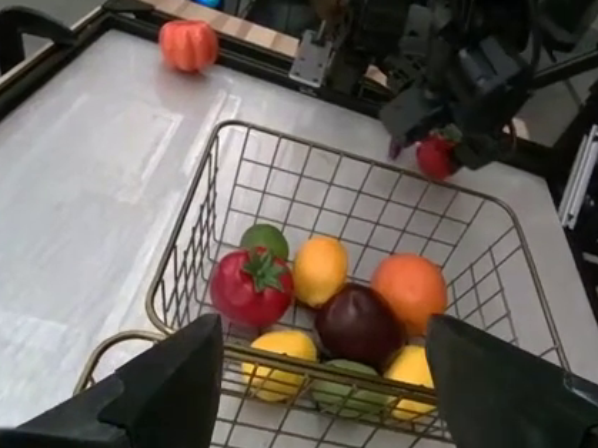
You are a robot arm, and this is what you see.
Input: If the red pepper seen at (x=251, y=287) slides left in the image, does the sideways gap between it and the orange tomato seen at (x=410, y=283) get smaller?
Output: no
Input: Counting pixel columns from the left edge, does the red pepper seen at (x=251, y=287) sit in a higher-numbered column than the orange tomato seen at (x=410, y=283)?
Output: no
